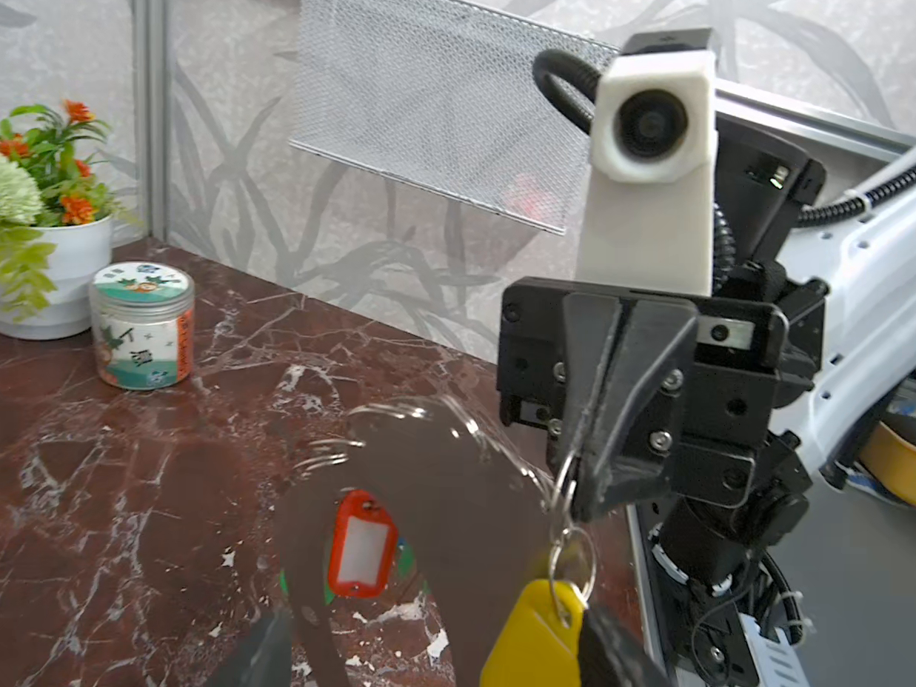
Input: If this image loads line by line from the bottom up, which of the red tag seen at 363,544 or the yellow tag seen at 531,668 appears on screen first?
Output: The yellow tag.
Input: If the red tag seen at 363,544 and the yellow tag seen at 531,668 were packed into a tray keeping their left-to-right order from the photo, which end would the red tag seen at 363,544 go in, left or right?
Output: Left.
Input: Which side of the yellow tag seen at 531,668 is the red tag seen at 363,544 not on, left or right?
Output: Right.
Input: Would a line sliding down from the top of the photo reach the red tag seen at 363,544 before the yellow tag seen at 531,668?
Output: Yes.
